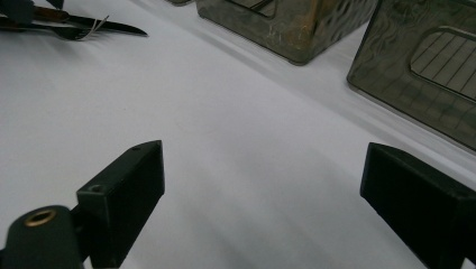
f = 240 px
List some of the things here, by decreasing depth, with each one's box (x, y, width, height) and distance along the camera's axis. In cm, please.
metal fork: [0, 16, 109, 24]; 24.6 cm
transparent gray plastic bin: [348, 0, 128, 150]; 21.7 cm
transparent gray plastic bin: [195, 0, 181, 65]; 19.6 cm

